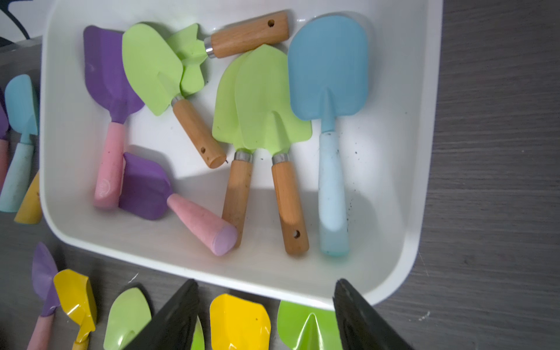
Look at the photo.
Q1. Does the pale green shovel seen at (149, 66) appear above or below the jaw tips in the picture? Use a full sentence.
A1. The pale green shovel seen at (149, 66) appears above the jaw tips in the picture.

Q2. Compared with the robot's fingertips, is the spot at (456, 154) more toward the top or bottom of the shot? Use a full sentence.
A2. The spot at (456, 154) is closer to the top edge than the robot's fingertips.

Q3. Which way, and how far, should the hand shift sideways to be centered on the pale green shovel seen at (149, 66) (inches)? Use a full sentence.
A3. Compared with the fingertips, the pale green shovel seen at (149, 66) sits off to the side by 5.3 inches left.

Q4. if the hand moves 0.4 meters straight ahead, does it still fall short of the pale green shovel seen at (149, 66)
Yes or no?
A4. No.

